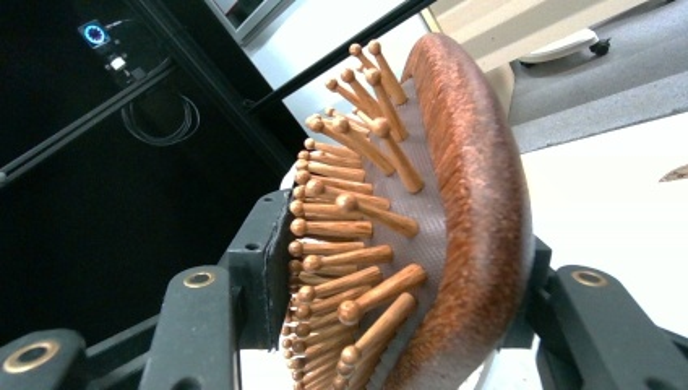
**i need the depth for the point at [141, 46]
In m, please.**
1.259 meters

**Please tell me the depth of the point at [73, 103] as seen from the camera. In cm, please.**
113.3 centimeters

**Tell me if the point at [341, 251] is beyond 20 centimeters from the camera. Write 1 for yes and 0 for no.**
0

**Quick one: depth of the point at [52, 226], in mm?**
1066 millimeters

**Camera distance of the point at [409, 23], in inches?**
47.2 inches

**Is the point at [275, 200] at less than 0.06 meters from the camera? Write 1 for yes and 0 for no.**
0

